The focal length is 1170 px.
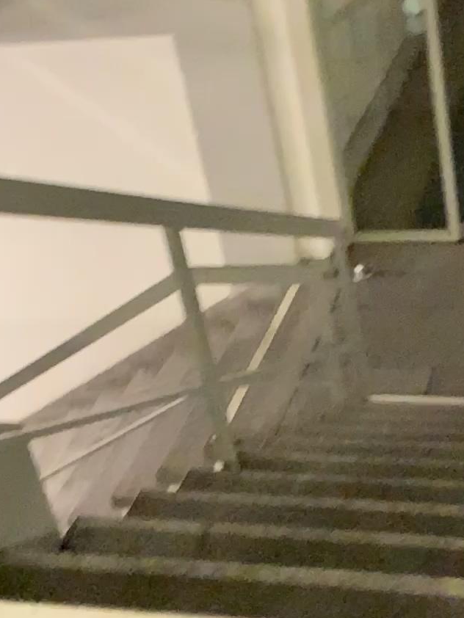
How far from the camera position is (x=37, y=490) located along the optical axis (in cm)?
265

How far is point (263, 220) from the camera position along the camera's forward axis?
381cm

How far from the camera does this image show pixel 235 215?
3573 mm

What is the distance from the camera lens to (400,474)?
11.1ft

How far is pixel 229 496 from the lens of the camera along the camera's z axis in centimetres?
312
